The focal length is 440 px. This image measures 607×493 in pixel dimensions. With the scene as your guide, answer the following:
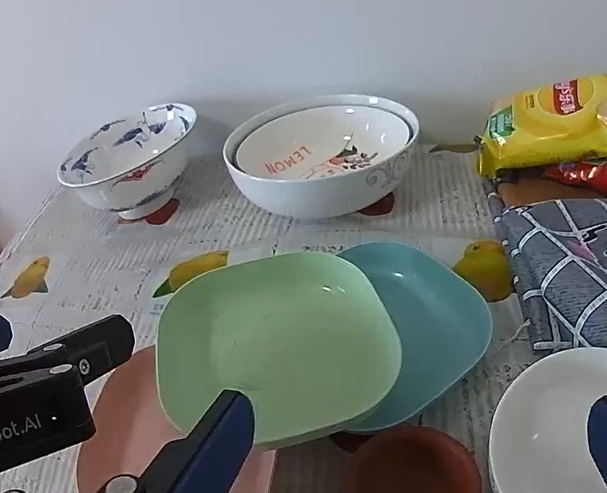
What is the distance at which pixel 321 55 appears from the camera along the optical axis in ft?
1.64

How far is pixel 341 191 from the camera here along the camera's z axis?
0.37 metres

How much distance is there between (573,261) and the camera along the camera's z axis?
254mm

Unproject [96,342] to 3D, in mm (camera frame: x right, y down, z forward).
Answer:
(-76, 31, 144)

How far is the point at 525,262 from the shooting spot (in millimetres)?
300

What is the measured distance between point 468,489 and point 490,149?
0.32 meters

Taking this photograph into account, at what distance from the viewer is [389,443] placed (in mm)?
223

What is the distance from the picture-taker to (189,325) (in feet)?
0.95

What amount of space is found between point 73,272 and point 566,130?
525mm

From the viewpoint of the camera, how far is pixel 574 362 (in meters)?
0.20

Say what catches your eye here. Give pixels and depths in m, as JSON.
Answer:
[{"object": "white bowl", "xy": [556, 447], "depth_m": 0.201}, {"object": "brown saucer", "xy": [411, 487], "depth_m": 0.211}]

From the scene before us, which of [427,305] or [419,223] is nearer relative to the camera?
[427,305]

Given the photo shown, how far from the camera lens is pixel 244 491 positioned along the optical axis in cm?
23.3

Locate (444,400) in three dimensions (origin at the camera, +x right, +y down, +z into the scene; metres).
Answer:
(0.087, 0.099, 0.262)

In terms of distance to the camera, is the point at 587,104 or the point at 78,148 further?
the point at 78,148

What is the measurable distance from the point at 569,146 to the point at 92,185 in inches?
18.45

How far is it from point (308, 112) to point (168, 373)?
35.5 centimetres

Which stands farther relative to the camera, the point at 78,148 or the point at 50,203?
the point at 50,203
